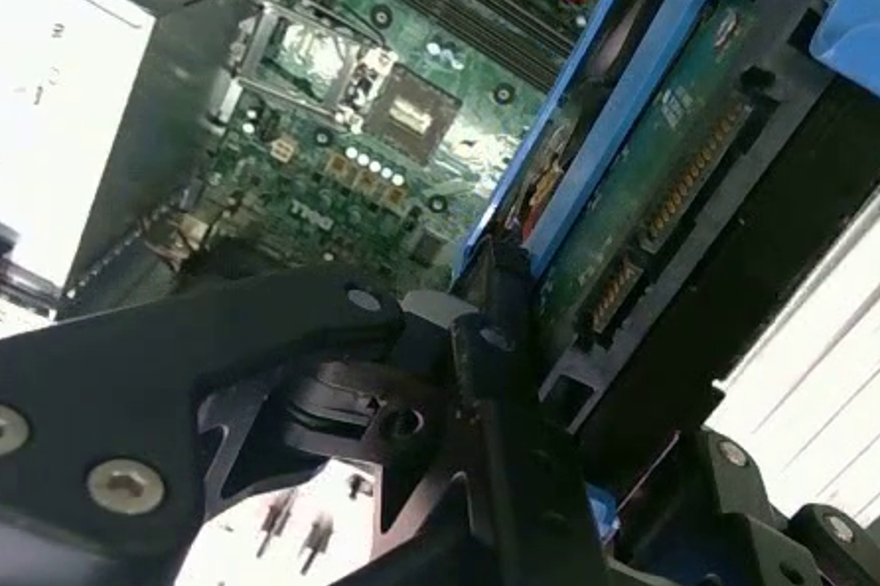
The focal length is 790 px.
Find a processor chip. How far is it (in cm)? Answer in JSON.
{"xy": [411, 115], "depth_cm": 43.2}
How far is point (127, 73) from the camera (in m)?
0.290
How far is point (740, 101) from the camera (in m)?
0.100
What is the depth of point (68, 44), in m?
0.285
